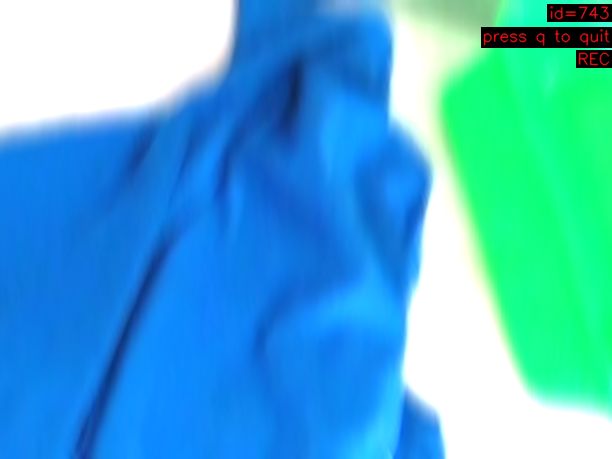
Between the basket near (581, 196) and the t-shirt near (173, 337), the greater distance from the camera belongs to the basket.
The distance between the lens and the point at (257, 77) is 49 cm.
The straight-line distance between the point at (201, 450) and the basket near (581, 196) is 53 cm.
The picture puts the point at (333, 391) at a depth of 48 cm.
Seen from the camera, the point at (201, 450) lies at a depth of 42 cm.
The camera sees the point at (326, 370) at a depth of 48 cm.
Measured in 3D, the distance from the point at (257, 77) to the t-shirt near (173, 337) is 19 cm.
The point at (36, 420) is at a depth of 34 cm.
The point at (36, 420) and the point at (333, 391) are 20 cm apart.
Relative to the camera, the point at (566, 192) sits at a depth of 76 cm.
